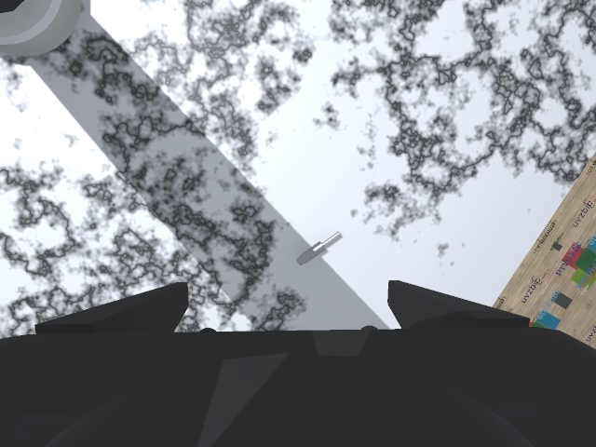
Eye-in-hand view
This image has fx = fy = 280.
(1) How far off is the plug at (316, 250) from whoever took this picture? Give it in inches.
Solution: 9.2
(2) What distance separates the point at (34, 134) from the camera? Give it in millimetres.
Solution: 214
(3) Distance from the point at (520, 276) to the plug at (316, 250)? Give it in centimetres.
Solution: 125.0
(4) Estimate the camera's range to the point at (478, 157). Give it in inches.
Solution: 9.5
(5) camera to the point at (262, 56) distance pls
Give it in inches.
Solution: 8.6
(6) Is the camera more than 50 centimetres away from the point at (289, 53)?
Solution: nope
